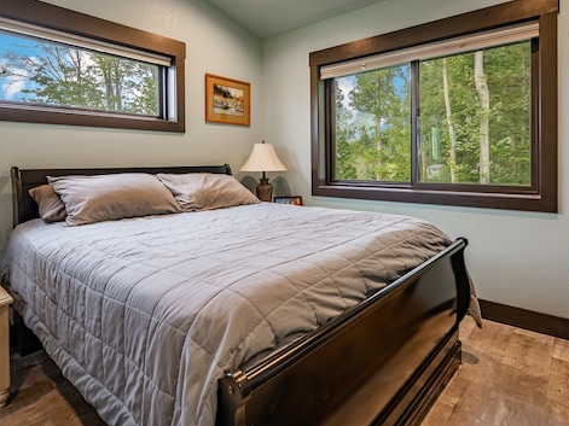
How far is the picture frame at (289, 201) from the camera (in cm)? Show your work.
Endpoints: (273, 200), (302, 200)
True span ≈ 29.5 cm
Span in the image = 302 - 273 = 29 px
Focal length ≈ 340 px
Depth = focal length · true span / span in the image = 340 · 29.5 / 29 = 345.9 cm
